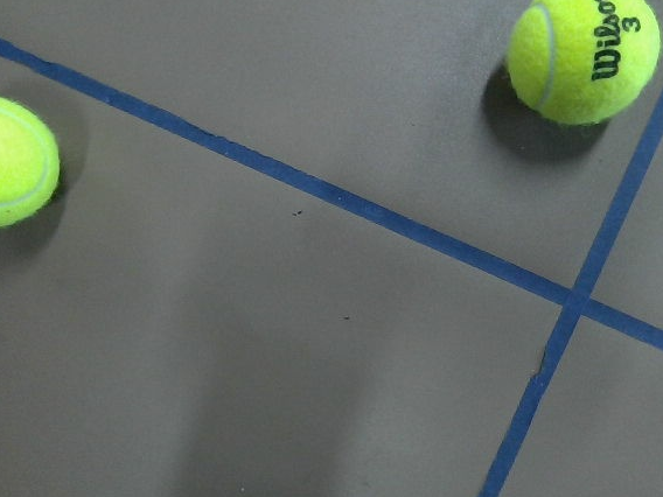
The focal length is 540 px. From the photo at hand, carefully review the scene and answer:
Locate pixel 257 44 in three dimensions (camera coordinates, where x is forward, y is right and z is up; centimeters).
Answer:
(30.9, -4.2, 11.6)

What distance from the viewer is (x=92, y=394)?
314 mm

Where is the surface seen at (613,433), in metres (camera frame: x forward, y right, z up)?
(0.286, 0.152, -0.100)

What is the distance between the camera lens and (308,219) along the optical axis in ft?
1.00

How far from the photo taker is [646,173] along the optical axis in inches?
11.28

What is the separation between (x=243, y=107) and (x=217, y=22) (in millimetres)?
52

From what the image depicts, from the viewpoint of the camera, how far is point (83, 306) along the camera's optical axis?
31.6cm

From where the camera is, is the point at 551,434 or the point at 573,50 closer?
the point at 573,50

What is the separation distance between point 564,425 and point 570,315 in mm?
59

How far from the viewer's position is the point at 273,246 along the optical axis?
1.004ft

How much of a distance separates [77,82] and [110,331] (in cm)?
14.6

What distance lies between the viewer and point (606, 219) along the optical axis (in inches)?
11.34

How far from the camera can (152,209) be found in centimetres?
31.3

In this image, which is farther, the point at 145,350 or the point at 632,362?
the point at 145,350

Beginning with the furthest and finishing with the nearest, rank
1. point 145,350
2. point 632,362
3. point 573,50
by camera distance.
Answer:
1. point 145,350
2. point 632,362
3. point 573,50

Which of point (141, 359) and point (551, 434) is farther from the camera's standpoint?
point (141, 359)

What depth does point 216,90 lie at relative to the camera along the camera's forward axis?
1.021ft

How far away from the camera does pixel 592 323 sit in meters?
0.29

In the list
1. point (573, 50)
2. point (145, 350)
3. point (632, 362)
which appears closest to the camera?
point (573, 50)

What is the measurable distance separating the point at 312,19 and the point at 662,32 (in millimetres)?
192

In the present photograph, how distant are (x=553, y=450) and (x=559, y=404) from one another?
0.03 meters

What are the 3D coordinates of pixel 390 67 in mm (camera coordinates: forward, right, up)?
(302, 33, 102)

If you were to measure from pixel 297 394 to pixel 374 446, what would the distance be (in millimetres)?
51
